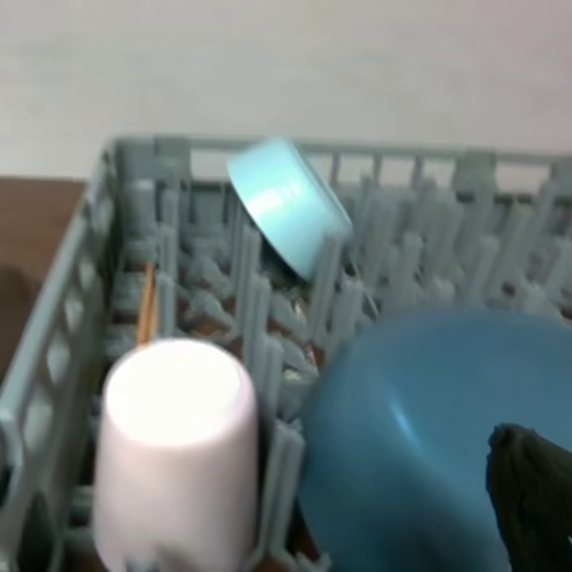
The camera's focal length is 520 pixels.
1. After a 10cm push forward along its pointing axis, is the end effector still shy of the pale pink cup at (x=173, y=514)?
Nope.
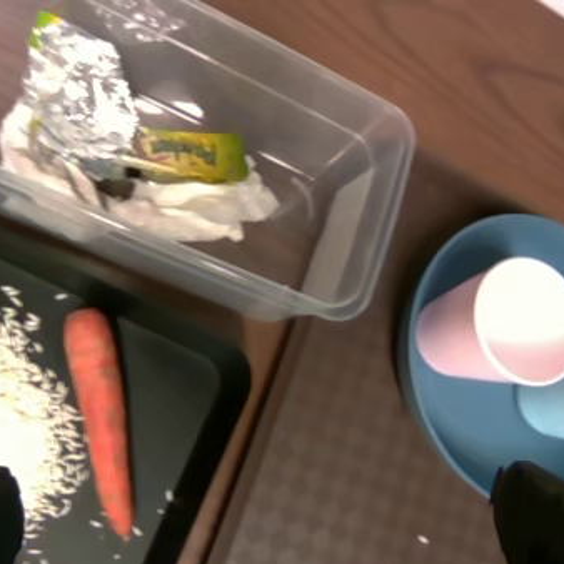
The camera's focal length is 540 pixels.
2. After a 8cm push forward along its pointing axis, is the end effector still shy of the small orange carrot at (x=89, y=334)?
Yep.
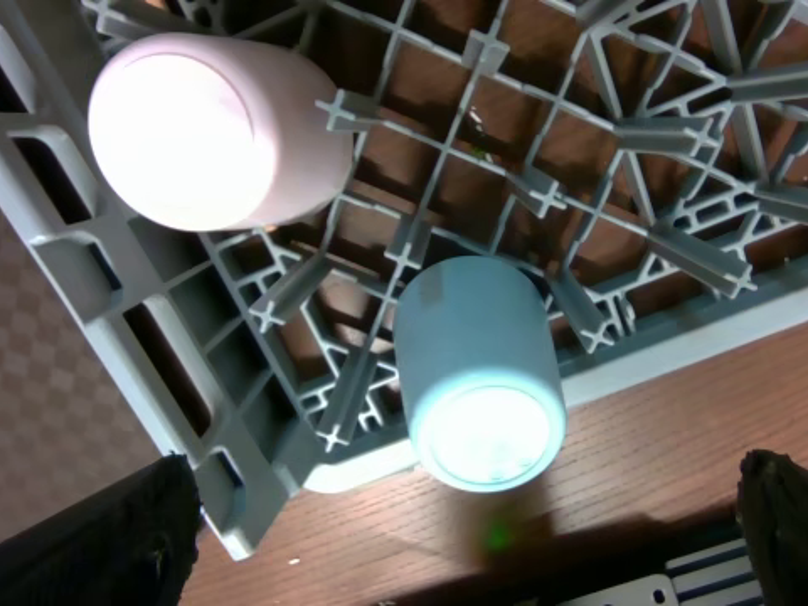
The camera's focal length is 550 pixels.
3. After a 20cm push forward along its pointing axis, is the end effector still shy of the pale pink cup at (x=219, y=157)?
Nope.
